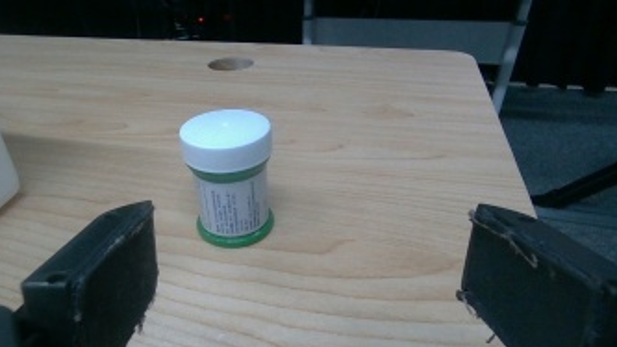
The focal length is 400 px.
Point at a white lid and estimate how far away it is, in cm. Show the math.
Location: (225, 136)
Edges: (182, 141), (271, 141)
Apparent size = 271 − 182 = 89 px
True size ≈ 3.7 cm
Distance from the camera = focal length × true size / apparent size = 400 × 3.7 / 89 = 16.6 cm
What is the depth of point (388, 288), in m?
0.17
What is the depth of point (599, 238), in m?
1.04
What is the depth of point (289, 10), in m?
1.71
